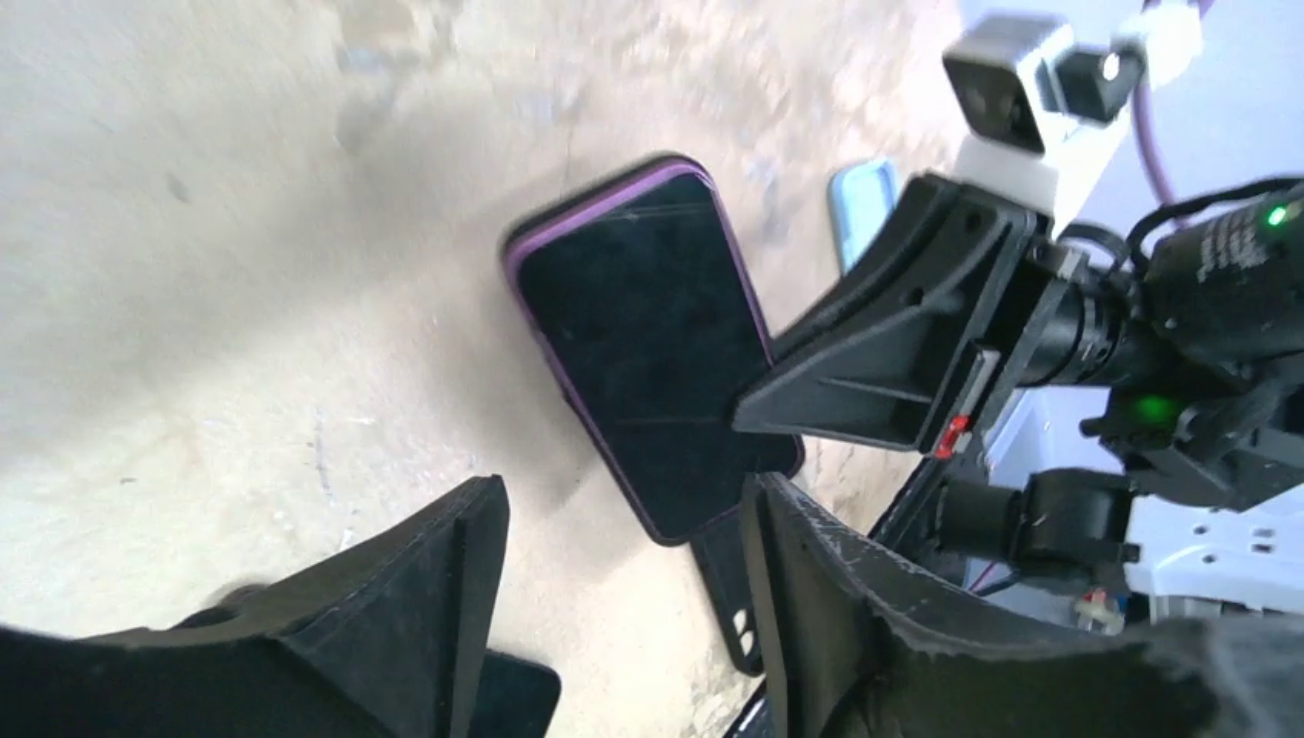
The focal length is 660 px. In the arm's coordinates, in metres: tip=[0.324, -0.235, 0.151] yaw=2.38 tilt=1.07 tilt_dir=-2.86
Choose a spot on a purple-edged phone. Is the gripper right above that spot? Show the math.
Purple-edged phone: pixel (622, 262)
Spot straight below the gripper: (394, 447)
Offset right in the image ≈ 0.035 m
Offset up in the image ≈ 0.062 m
Image right, in the arm's axes = (cos(yaw), sin(yaw)) = (cos(2.38), sin(2.38)) = (-0.724, 0.690)
Image up, in the arm's axes = (-sin(yaw), cos(yaw)) = (-0.690, -0.724)
Move = offset right * image right + offset up * image up = 0.035 * (-0.724, 0.690) + 0.062 * (-0.690, -0.724) = (-0.068, -0.021) m
Goal = tip + move = (0.324, -0.235) + (-0.068, -0.021) = (0.256, -0.256) m
Distance to move = sqrt((-0.068)^2 + (-0.021)^2) = 0.071 m
Lined up (within 0.02 m)? 0.071 >= 0.02, so no
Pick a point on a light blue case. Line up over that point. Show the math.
Light blue case: pixel (861, 185)
Spot straight below the gripper: (394, 447)
Offset right in the image ≈ 0.325 m
Offset up in the image ≈ 0.170 m
Image right, in the arm's axes = (cos(yaw), sin(yaw)) = (cos(2.38), sin(2.38)) = (-0.724, 0.690)
Image up, in the arm's axes = (-sin(yaw), cos(yaw)) = (-0.690, -0.724)
Move = offset right * image right + offset up * image up = 0.325 * (-0.724, 0.690) + 0.170 * (-0.690, -0.724) = (-0.353, 0.101) m
Goal = tip + move = (0.324, -0.235) + (-0.353, 0.101) = (-0.029, -0.134) m
Distance to move = sqrt((-0.353)^2 + 0.101^2) = 0.367 m
Lined up already (within 0.02 m)? 0.367 >= 0.02, so no
